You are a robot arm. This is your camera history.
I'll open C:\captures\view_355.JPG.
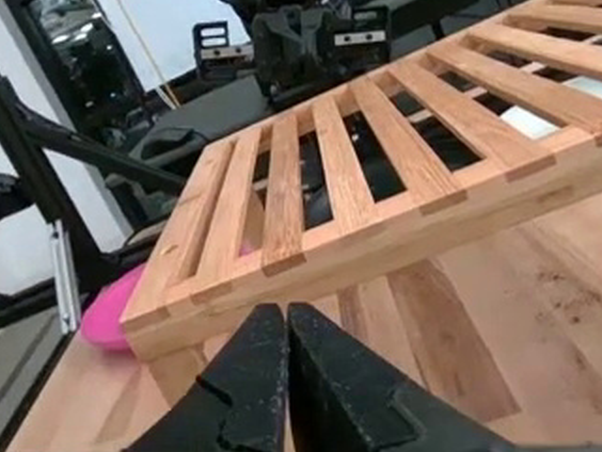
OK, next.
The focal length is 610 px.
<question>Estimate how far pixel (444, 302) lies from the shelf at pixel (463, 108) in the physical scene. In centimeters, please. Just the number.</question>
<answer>21.8</answer>
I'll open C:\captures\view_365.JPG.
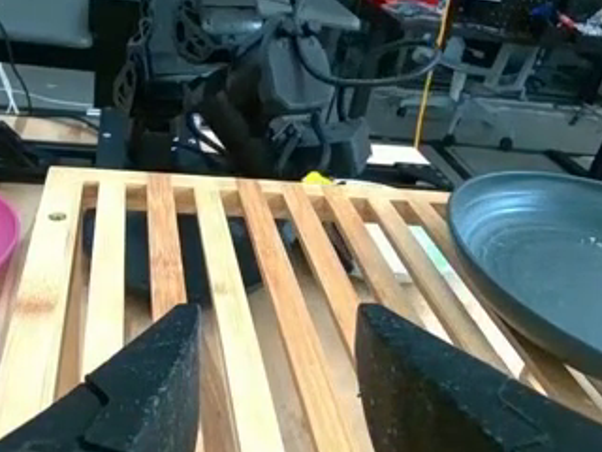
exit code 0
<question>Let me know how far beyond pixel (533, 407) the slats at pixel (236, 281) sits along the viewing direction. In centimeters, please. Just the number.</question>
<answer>21.1</answer>
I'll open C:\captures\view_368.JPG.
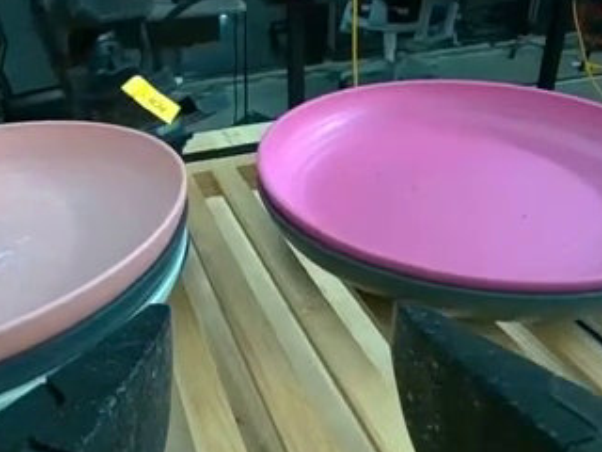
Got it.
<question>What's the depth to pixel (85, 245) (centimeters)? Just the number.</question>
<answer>24.6</answer>
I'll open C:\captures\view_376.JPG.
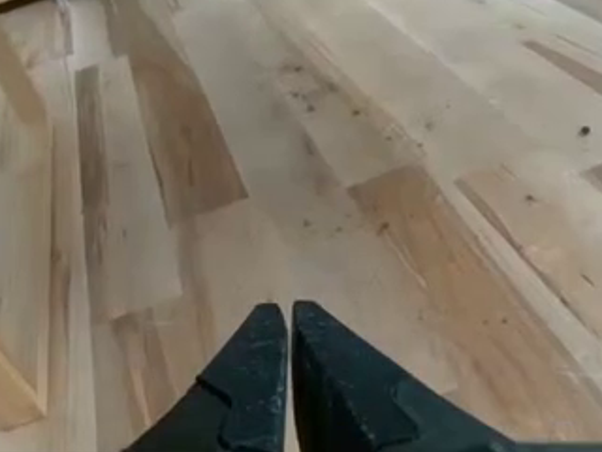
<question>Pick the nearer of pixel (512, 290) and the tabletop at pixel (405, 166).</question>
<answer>pixel (512, 290)</answer>
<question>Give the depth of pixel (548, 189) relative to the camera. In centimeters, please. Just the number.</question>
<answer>27.5</answer>
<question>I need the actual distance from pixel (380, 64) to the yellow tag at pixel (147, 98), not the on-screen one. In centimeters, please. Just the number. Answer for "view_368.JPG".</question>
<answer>311.6</answer>
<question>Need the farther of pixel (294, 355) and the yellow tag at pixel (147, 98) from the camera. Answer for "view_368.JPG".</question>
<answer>yellow tag at pixel (147, 98)</answer>
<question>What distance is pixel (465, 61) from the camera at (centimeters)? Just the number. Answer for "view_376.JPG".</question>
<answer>36.4</answer>
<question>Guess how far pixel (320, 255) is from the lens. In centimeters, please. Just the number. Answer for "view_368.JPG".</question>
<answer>24.0</answer>
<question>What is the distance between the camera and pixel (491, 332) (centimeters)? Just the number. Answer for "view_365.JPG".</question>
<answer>29.4</answer>
